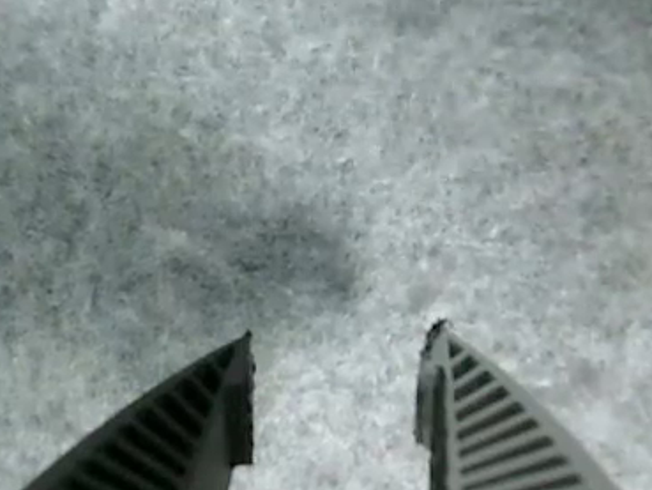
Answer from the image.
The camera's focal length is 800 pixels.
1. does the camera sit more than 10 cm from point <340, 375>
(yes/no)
yes
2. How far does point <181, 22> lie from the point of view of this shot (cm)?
14.6 cm.
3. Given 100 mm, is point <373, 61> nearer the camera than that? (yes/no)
no
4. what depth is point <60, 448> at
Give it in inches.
Depth: 6.2 in.
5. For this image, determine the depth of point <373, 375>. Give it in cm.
14.9 cm.
